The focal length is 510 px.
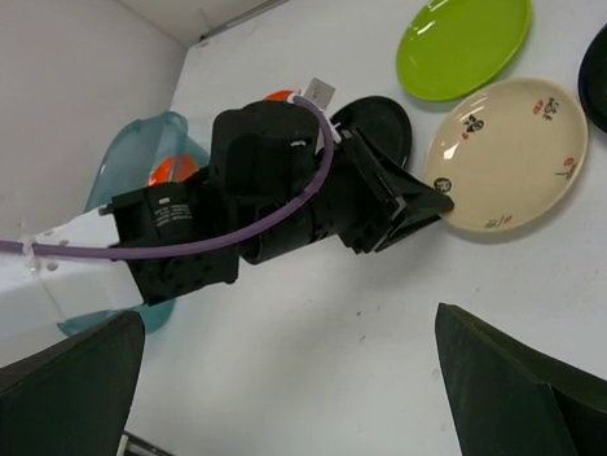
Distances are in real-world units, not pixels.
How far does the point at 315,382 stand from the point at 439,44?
39.1cm

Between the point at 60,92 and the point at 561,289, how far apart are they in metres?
0.835

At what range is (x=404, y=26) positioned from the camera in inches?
24.70

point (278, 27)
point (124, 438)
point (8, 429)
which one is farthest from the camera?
point (278, 27)

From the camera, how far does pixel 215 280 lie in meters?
0.376

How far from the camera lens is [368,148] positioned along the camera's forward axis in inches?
17.70

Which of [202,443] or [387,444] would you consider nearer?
[387,444]

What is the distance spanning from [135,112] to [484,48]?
0.682 m

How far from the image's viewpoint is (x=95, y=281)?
1.121 feet

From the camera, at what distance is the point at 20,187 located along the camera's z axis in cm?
82.2

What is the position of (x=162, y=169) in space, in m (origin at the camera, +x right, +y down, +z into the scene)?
(-0.203, -0.084, 0.743)

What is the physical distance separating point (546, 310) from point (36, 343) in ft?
2.507

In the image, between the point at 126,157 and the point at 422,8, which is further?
the point at 126,157

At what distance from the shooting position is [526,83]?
0.478m

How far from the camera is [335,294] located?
1.814ft

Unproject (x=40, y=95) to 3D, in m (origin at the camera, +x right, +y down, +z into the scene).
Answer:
(-0.438, -0.221, 0.860)

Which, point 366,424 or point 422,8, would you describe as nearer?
point 366,424

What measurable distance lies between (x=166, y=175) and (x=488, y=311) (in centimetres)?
48.3

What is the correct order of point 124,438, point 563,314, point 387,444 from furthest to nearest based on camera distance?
1. point 124,438
2. point 387,444
3. point 563,314

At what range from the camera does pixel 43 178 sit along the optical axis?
0.850m

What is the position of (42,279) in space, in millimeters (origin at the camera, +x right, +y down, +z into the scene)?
(-170, 33, 330)

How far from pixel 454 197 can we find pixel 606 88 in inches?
6.02

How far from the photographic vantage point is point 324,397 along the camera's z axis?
0.516m
